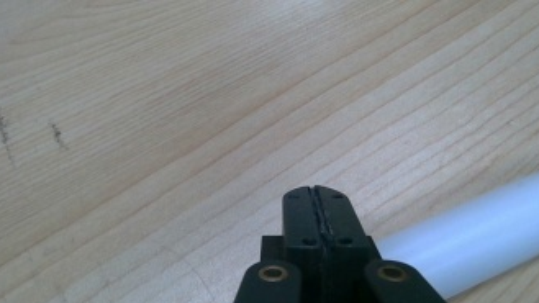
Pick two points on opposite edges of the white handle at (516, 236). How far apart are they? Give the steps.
Physical size ~ 2.7 cm
Endpoints: (496, 191), (527, 261)
Size in pixels = sqrt((527 - 496)**2 + (261 - 191)**2) = 77 px
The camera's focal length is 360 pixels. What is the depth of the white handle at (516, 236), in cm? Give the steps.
Distance = focal length * physical size / size in pixels = 360 * 2.7 / 77 = 12.6 cm
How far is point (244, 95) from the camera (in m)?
0.156
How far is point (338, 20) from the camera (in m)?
0.168
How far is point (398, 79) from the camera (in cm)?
15.4
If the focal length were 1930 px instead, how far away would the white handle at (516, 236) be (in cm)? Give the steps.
Distance = focal length * physical size / size in pixels = 1930 * 2.7 / 77 = 67.7 cm
